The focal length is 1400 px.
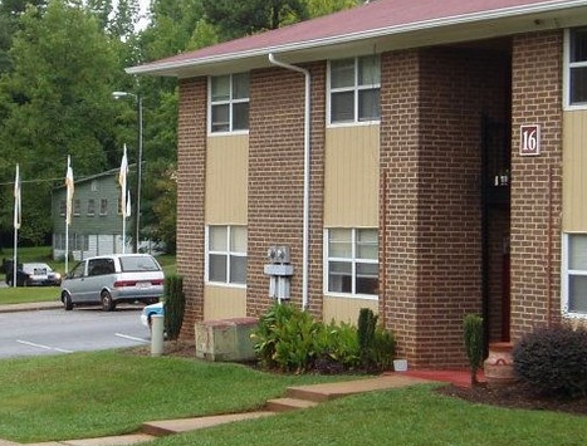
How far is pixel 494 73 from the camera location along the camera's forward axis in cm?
2266

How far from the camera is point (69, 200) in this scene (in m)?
58.1

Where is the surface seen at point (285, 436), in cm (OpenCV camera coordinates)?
(-9, 257, 1692)

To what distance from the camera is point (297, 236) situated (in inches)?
967

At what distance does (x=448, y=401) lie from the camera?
17748 mm

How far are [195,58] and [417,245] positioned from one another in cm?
664

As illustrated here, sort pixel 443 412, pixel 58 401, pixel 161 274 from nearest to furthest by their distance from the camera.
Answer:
1. pixel 443 412
2. pixel 58 401
3. pixel 161 274

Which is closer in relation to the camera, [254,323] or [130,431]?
[130,431]

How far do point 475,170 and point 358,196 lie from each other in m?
1.99

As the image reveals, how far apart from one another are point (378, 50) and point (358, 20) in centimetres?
225

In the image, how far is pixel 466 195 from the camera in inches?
886

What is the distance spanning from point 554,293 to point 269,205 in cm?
719

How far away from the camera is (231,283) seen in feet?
86.3

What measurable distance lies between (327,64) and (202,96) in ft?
13.2

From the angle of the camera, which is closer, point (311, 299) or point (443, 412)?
point (443, 412)

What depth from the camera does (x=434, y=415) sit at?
17.0m

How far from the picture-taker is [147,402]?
21.3 m

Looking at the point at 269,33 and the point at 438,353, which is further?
the point at 269,33

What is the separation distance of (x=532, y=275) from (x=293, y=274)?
5.81 metres

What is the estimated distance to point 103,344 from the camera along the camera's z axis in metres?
33.2

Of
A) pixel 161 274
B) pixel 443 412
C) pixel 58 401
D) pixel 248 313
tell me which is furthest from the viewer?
pixel 161 274

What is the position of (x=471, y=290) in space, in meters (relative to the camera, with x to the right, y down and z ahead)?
(2.83, 1.08, 22.49)

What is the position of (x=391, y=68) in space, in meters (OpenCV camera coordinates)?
(1.56, -2.47, 22.50)
